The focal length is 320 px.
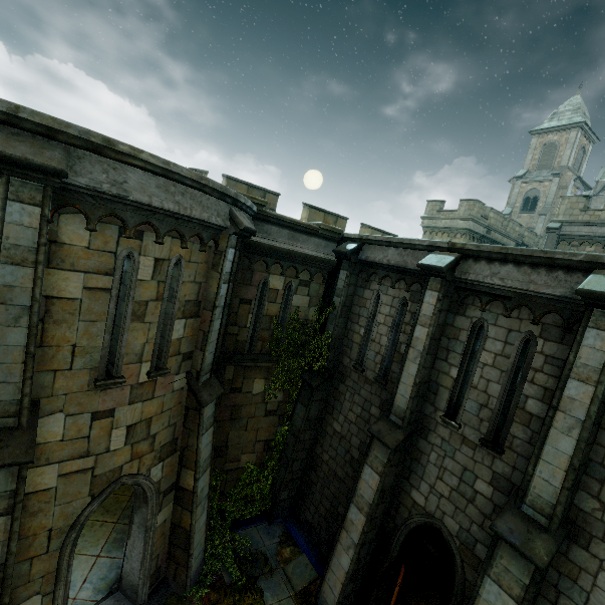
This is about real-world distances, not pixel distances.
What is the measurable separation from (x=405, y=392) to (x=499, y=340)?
253 centimetres

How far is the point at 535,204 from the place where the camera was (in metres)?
45.2

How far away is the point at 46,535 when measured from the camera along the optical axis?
19.1 feet

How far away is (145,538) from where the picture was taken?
297 inches

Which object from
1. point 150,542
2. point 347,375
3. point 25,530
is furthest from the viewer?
point 347,375

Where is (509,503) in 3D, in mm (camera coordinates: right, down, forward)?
(3908, 3797, 6211)

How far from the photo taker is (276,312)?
34.8 feet

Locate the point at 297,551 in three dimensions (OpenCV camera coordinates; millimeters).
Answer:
(-172, 7997, 10420)

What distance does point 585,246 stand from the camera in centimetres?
1850

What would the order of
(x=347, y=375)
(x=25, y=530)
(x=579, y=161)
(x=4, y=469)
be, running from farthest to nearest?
(x=579, y=161) → (x=347, y=375) → (x=25, y=530) → (x=4, y=469)

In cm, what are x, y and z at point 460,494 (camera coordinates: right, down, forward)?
(354, 431, 735)

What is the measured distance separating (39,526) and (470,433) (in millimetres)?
8758

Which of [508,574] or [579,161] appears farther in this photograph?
[579,161]

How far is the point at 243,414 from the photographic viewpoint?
416 inches

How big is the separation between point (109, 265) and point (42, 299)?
1.11m

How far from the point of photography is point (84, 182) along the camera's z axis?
4.80 meters

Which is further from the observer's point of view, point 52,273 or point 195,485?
point 195,485

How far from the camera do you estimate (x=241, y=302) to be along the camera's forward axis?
32.3 ft

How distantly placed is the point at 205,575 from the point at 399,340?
859 centimetres

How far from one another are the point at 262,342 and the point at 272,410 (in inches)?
100

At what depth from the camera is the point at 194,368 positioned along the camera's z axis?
313 inches

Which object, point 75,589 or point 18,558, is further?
point 75,589

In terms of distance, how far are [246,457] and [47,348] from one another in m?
7.52
